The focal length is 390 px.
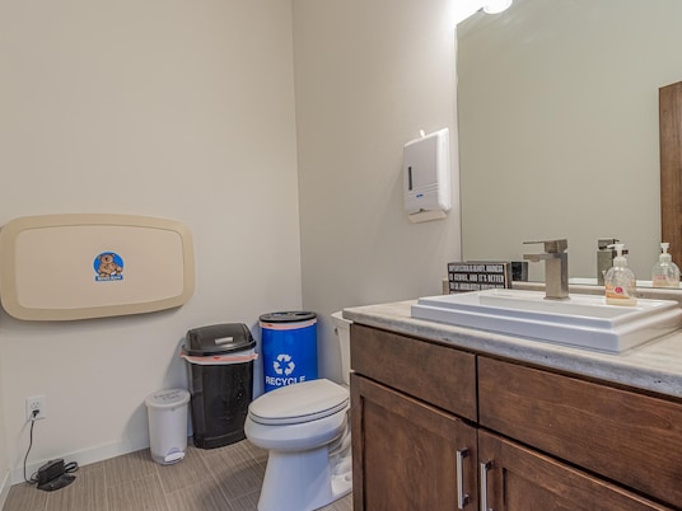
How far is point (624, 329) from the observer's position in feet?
2.21

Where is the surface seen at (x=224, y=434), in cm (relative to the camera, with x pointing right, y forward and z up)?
(-64, 213, -99)

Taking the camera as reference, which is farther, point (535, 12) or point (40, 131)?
point (40, 131)

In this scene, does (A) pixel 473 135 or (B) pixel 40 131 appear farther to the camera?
(B) pixel 40 131

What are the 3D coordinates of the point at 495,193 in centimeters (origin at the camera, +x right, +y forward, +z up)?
(59, 147, 23)

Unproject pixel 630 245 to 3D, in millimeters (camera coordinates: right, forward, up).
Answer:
(840, 1111, 27)

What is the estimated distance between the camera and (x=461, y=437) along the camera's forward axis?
2.80ft

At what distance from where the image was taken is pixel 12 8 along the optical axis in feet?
6.11

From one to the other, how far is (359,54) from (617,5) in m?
1.21

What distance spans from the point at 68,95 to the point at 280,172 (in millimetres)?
1177

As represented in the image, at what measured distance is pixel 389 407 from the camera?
1.06m

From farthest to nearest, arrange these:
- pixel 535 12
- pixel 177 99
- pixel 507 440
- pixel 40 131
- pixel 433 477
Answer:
1. pixel 177 99
2. pixel 40 131
3. pixel 535 12
4. pixel 433 477
5. pixel 507 440

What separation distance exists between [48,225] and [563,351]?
7.14 feet

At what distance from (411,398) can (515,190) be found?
0.88 metres

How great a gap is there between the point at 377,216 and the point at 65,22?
1837mm

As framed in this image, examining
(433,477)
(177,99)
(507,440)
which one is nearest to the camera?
(507,440)

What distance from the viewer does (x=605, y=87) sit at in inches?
45.8

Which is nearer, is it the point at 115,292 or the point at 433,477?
the point at 433,477

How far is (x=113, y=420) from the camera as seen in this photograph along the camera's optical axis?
2052 mm

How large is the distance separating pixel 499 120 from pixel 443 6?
0.56 metres

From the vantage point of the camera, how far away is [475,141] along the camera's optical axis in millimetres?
1516

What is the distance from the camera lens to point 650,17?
1.07 metres

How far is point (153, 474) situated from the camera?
1.88m
